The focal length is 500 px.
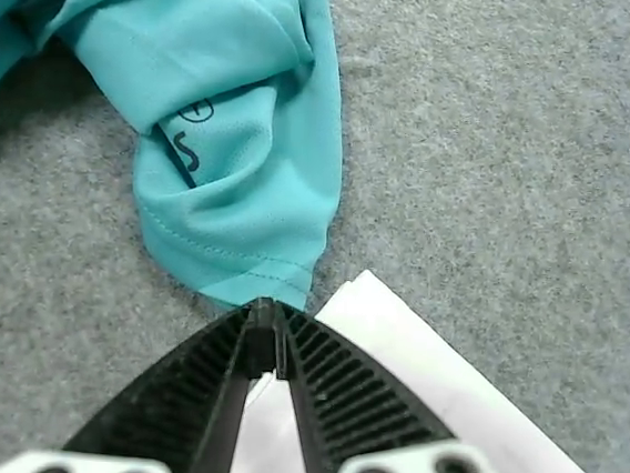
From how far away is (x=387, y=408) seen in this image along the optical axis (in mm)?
91

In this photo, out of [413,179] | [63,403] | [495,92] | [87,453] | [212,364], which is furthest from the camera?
[495,92]

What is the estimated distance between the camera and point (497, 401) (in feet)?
0.555

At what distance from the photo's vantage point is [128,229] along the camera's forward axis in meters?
0.158

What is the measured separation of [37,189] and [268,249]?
0.076 meters

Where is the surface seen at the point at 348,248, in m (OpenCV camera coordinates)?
(0.012, 0.004, 0.175)

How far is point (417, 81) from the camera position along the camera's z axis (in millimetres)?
203

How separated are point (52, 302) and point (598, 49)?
24.5 centimetres

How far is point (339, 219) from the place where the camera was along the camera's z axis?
0.582ft

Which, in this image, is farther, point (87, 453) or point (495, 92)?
point (495, 92)

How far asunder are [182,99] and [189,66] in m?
0.010

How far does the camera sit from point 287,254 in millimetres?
153

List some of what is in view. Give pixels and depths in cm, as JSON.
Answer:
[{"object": "crumpled teal jersey shirt", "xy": [236, 132], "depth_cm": 15.1}]

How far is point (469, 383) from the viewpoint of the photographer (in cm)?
16.8

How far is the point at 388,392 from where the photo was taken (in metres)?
0.094

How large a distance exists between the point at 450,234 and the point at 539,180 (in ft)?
0.156

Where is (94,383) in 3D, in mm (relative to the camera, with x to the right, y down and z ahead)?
(-63, 42, 144)

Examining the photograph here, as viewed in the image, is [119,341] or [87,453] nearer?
[87,453]
